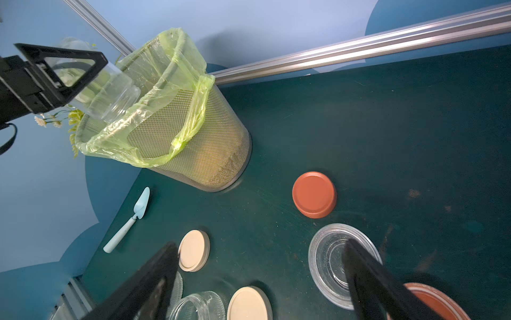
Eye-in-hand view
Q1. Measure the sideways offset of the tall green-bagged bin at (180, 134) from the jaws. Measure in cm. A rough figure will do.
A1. 13 cm to the left

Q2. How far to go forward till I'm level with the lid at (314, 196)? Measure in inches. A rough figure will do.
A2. 8 in

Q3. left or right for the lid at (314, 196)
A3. right

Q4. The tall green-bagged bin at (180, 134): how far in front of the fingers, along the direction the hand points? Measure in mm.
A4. 219 mm

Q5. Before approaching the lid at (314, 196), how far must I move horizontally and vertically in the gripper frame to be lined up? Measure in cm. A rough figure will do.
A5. 11 cm to the right; 14 cm down

